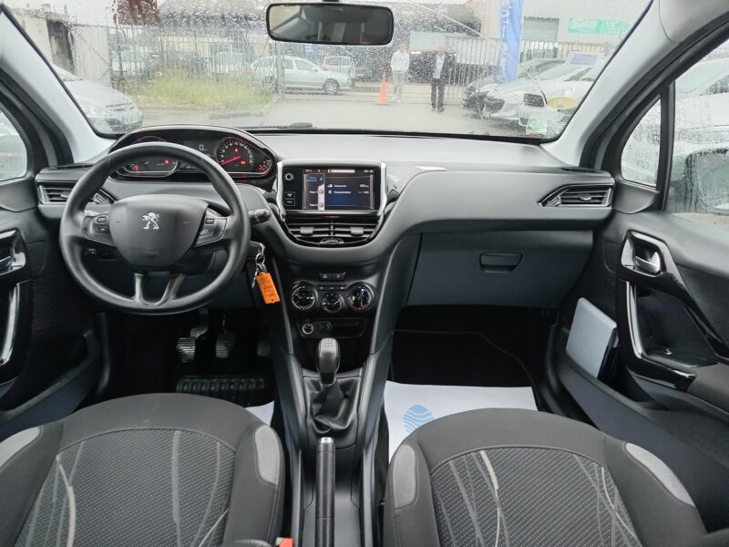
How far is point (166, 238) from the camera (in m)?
0.953
